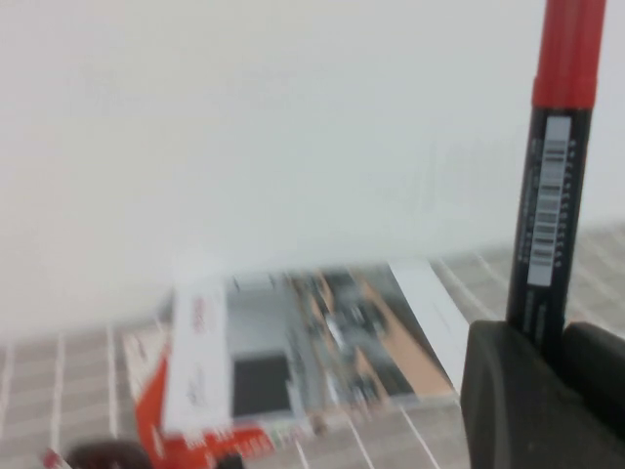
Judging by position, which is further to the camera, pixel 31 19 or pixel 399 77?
pixel 399 77

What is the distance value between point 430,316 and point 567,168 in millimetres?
505

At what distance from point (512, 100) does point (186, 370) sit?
44.4cm

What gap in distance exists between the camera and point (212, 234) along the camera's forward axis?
0.630m

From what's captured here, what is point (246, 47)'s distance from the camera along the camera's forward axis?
543mm

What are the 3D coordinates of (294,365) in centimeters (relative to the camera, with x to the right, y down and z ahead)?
(-1.0, 11.1, 53.2)

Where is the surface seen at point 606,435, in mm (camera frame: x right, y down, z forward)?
(34, 22, 67)

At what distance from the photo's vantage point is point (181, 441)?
470 mm

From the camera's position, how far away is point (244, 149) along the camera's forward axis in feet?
1.941

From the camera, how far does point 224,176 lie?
0.600m

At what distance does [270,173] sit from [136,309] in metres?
0.211

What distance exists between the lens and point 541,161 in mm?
101

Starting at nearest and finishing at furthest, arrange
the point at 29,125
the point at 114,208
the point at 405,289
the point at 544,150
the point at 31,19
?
1. the point at 544,150
2. the point at 31,19
3. the point at 29,125
4. the point at 114,208
5. the point at 405,289

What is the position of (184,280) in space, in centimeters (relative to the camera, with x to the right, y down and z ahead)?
(-13.4, 4.2, 64.8)

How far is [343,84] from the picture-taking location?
586 millimetres

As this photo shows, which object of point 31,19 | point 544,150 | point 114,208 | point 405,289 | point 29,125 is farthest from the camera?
point 405,289

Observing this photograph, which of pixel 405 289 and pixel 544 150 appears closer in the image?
pixel 544 150

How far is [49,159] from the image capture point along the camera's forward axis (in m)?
0.545

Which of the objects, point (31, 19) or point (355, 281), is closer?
point (31, 19)

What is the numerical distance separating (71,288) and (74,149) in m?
0.154

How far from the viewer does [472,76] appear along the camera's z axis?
0.622 meters

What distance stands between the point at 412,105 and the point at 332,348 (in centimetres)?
26.6

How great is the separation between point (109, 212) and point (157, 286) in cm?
10.1
